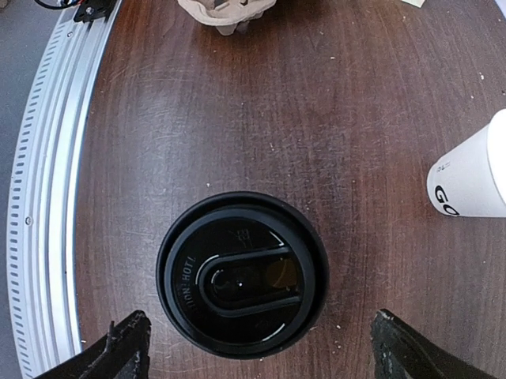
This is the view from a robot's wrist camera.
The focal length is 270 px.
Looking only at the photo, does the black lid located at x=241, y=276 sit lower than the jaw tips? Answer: no
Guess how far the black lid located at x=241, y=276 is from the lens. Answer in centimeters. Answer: 11.9
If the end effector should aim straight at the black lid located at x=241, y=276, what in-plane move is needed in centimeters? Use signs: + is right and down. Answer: (-0.9, -0.2)
